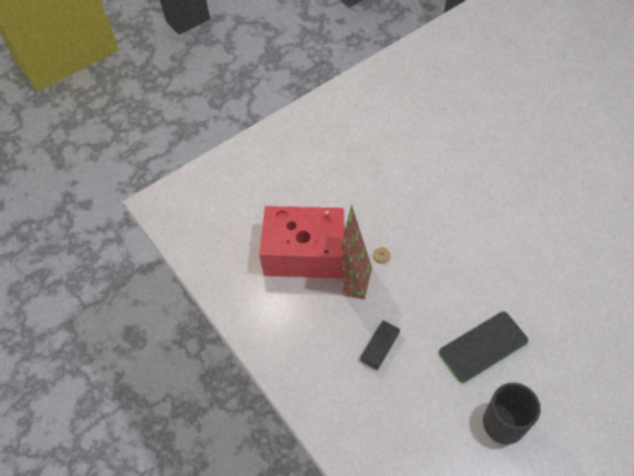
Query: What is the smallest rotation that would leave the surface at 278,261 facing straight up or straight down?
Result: 90°
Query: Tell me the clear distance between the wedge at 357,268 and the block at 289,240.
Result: 0.8cm
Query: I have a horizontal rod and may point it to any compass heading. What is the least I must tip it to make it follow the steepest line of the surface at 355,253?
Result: 78°
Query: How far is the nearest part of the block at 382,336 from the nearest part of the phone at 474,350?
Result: 7.3cm
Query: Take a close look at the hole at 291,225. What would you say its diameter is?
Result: 2.0cm
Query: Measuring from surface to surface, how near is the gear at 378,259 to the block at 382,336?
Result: 12.2cm
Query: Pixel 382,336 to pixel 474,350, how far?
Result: 15.7cm
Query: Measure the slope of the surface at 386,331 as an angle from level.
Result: 0°
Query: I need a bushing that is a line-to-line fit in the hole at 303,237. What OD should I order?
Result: 2.7cm
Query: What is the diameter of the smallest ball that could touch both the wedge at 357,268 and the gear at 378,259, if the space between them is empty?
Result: 1.4cm
